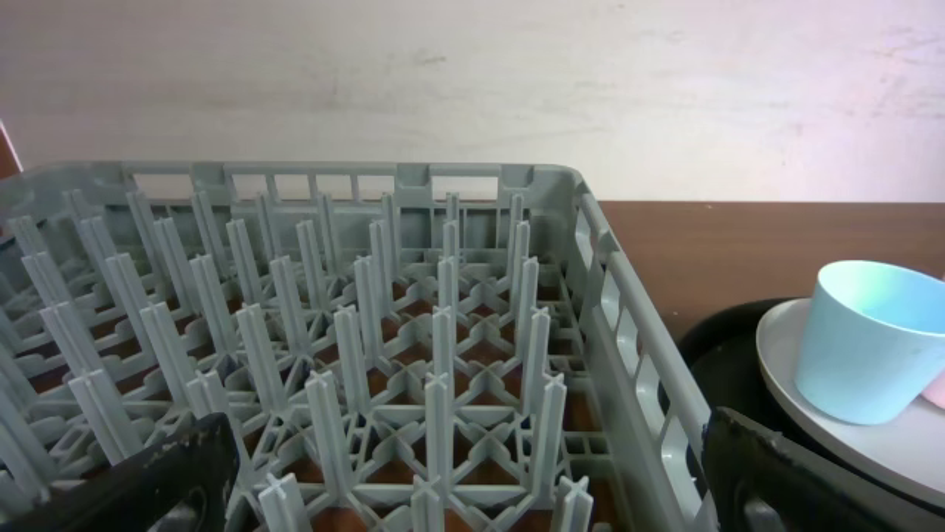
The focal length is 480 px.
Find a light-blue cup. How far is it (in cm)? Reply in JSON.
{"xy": [871, 362], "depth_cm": 27.2}
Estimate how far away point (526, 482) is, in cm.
25.4
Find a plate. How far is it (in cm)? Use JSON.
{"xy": [894, 449], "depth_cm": 29.0}
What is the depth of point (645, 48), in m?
0.55
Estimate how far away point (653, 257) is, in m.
0.50
